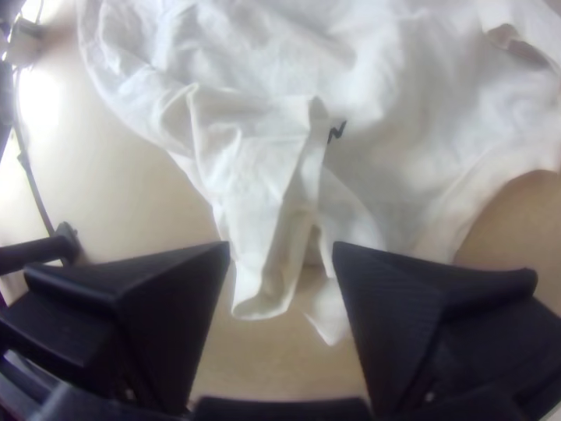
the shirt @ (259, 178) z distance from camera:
122 mm
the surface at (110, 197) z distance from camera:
225 mm
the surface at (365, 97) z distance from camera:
151 mm
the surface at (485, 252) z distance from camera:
177 mm
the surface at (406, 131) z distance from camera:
159 mm
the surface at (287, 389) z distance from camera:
220 mm
